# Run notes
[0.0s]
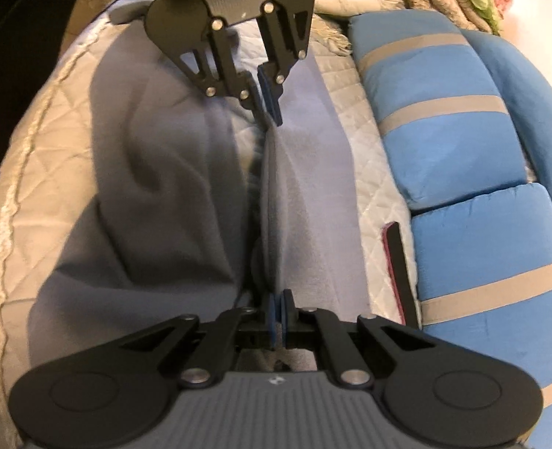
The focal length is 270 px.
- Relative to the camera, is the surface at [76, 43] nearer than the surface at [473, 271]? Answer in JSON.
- {"estimate": true}
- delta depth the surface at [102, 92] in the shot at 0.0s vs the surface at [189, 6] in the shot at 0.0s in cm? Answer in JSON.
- {"estimate_cm": 2.7}
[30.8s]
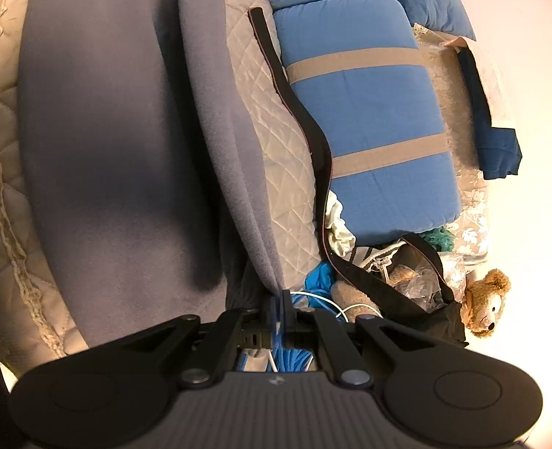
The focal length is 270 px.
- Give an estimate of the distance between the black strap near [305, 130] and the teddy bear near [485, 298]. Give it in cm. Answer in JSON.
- {"estimate_cm": 77.6}
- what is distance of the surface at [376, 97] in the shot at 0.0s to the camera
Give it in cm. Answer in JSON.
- {"estimate_cm": 56.1}
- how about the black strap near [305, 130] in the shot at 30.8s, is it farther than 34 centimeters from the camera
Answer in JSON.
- {"estimate": true}
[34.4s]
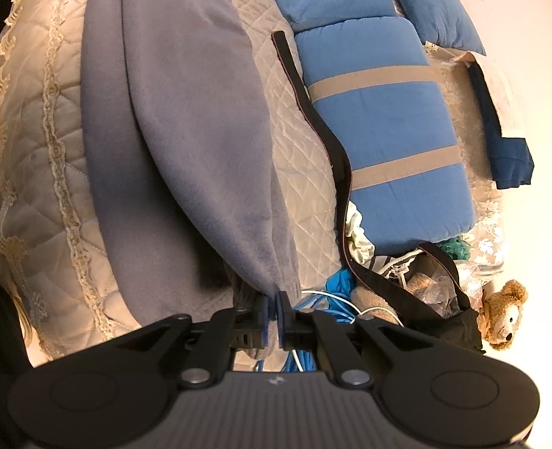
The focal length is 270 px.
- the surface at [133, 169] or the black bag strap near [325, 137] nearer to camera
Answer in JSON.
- {"estimate": "surface at [133, 169]"}
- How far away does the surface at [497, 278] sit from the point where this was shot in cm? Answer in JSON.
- {"estimate_cm": 66.4}
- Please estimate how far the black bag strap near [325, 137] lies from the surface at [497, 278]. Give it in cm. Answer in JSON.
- {"estimate_cm": 72.4}
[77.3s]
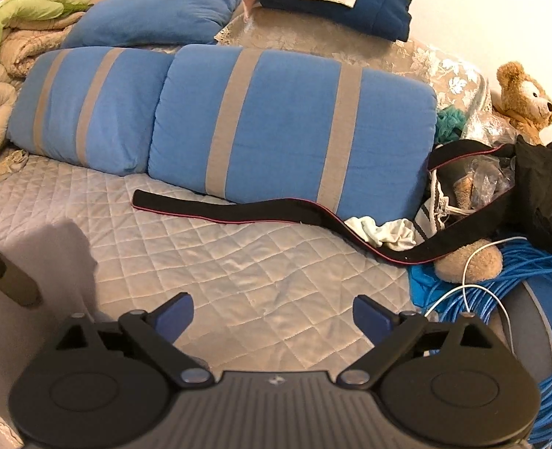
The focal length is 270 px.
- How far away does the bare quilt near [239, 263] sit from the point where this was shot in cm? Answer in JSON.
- {"estimate_cm": 39.7}
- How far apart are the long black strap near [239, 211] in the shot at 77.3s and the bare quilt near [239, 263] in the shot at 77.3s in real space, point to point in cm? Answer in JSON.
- {"estimate_cm": 12.4}
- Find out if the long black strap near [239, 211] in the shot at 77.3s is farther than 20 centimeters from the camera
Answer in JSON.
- {"estimate": true}
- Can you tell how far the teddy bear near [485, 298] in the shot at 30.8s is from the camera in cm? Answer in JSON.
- {"estimate_cm": 67.5}
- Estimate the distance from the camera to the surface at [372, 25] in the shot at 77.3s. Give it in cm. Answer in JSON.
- {"estimate_cm": 44.0}
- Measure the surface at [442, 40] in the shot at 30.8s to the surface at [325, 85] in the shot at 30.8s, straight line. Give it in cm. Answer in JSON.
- {"estimate_cm": 41.3}
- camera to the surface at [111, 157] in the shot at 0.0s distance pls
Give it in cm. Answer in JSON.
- {"estimate_cm": 14.4}
